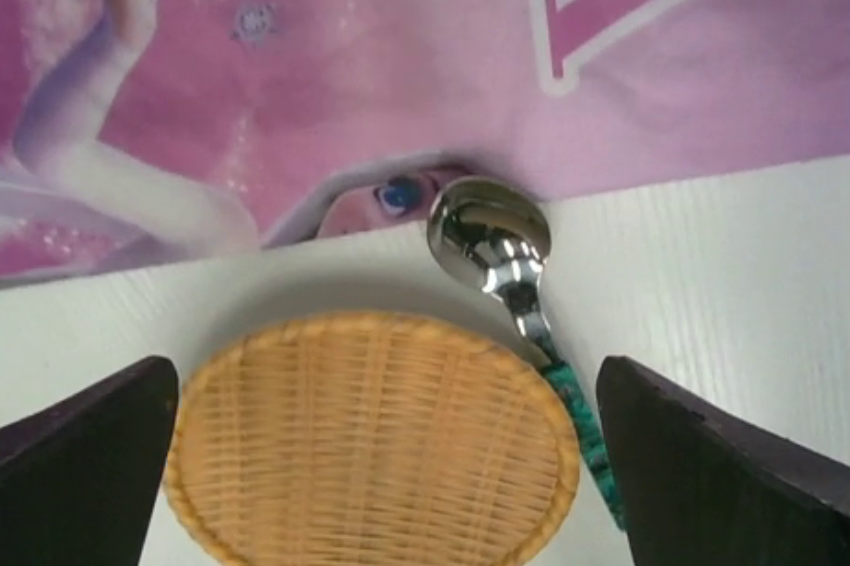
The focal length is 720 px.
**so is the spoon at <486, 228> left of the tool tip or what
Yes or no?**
No

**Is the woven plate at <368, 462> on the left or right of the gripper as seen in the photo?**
My answer: left.

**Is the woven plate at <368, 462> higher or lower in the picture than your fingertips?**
In the picture, the woven plate at <368, 462> appears lower than the fingertips.

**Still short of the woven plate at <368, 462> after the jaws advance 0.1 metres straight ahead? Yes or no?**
No

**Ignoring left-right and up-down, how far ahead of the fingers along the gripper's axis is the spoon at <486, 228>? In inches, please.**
Estimated 3.4 inches.

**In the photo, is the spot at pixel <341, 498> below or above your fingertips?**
In the photo, the spot at pixel <341, 498> is below the fingertips.

